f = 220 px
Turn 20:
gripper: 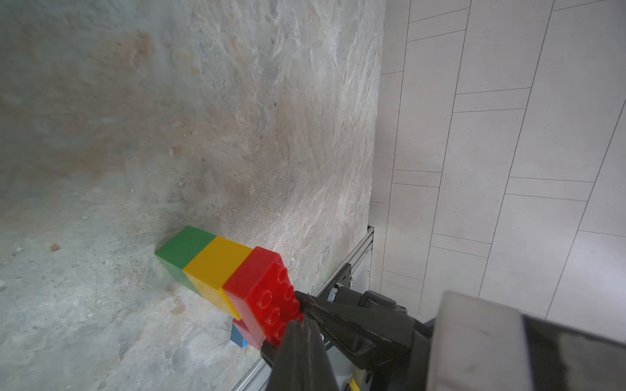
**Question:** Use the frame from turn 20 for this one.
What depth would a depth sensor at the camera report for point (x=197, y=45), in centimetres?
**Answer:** 16.3

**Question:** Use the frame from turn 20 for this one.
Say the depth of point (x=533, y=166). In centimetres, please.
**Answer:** 49.8

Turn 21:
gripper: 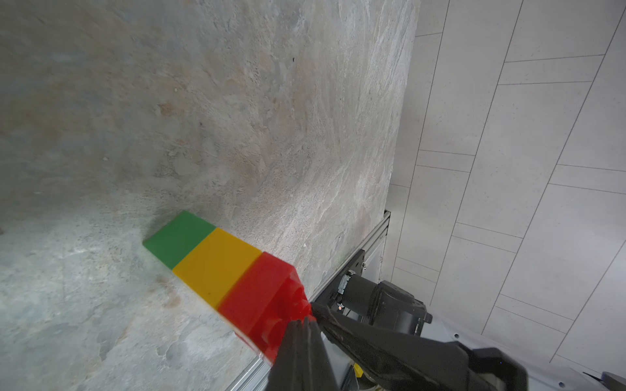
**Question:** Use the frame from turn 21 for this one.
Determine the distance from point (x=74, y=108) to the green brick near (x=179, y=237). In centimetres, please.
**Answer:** 7.2

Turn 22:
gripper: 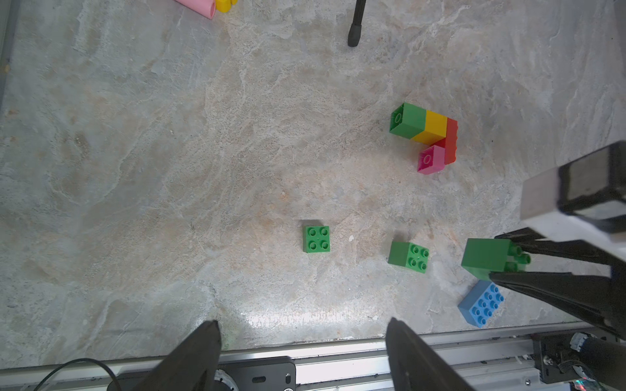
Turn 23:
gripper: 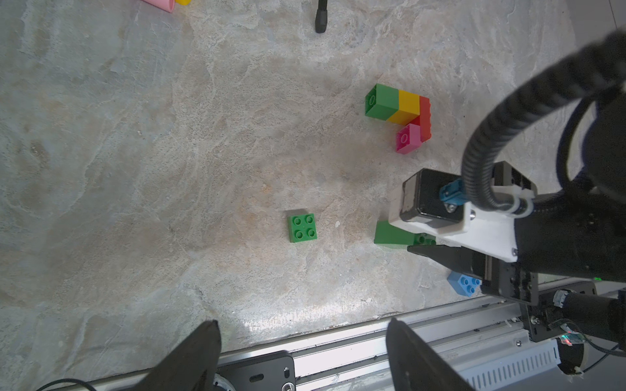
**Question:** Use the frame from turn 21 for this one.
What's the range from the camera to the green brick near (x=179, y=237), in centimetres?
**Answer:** 12.8

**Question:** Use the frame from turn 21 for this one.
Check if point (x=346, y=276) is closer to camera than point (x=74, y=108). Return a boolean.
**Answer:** False

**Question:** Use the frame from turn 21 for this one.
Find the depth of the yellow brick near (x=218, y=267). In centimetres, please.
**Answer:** 11.0

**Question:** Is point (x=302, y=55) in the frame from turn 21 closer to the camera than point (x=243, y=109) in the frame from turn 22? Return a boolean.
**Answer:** True

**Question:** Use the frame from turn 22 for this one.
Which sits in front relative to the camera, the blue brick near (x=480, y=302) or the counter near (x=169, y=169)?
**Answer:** counter

